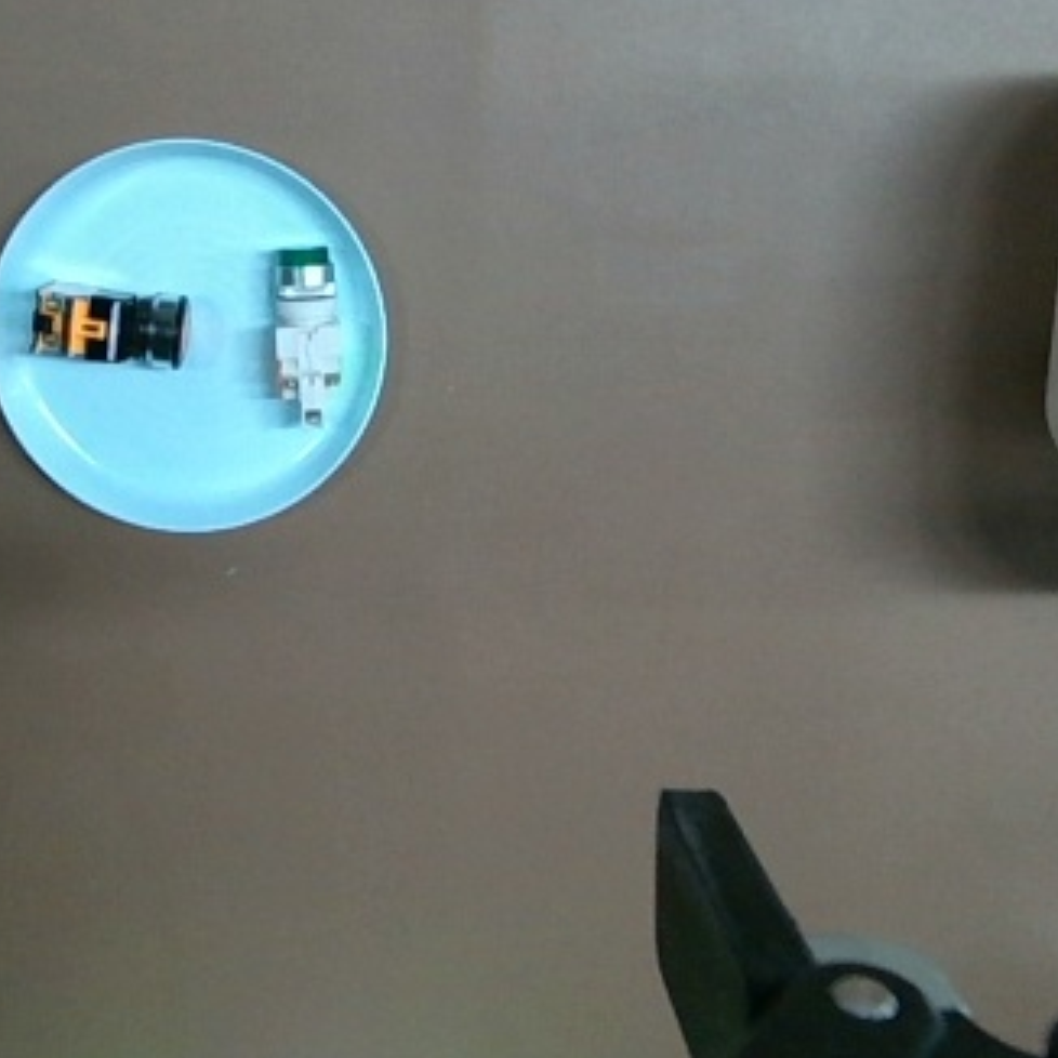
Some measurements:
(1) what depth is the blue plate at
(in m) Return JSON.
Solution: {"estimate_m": 0.607}
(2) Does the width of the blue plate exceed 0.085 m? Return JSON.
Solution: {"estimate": true}
